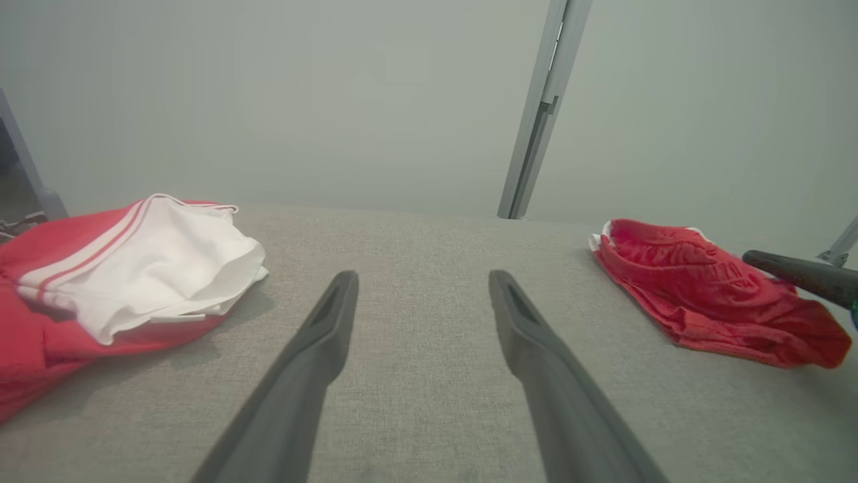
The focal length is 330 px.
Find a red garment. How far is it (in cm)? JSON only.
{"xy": [704, 288], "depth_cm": 25.0}
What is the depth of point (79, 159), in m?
0.601
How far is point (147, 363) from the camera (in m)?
0.190
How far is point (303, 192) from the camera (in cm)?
68.0
